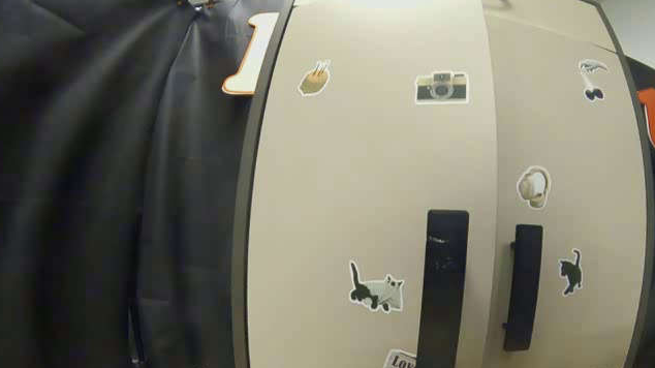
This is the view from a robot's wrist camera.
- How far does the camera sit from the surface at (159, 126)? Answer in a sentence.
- The camera is 0.763 m from the surface at (159, 126).
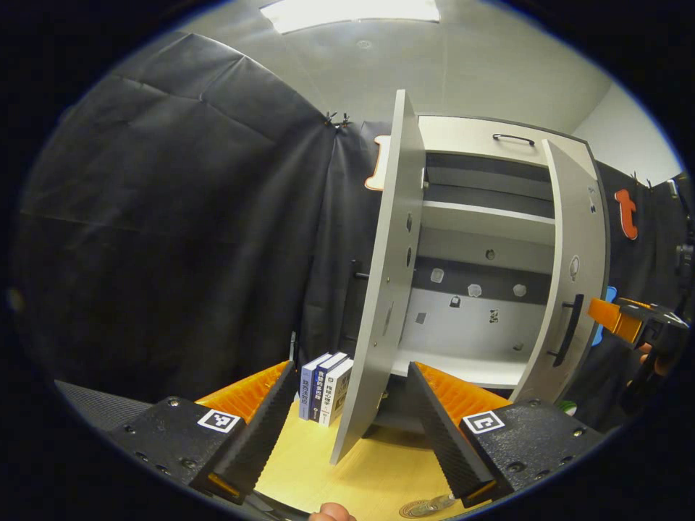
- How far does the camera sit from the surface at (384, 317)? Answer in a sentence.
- The camera is 0.303 m from the surface at (384, 317).
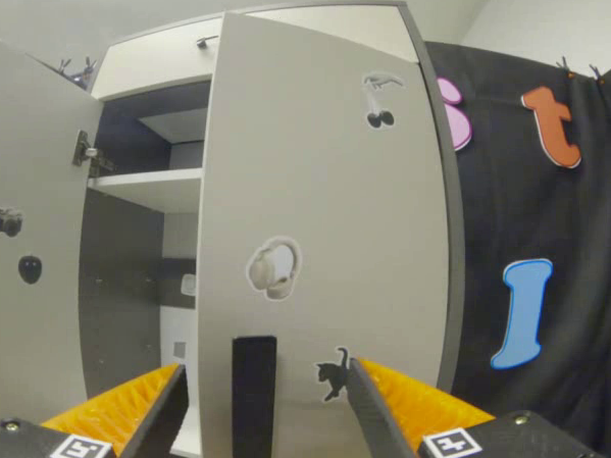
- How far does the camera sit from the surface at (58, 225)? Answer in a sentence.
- The camera is 0.345 m from the surface at (58, 225).
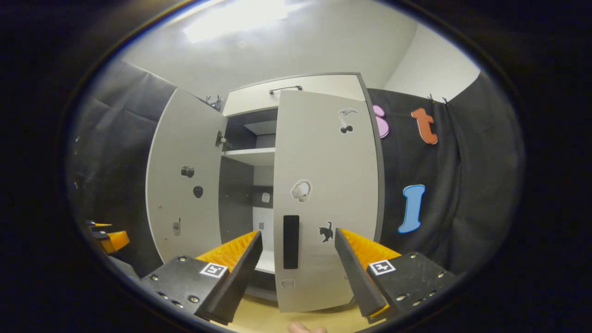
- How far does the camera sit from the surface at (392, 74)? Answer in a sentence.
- The camera is 1.256 m from the surface at (392, 74).
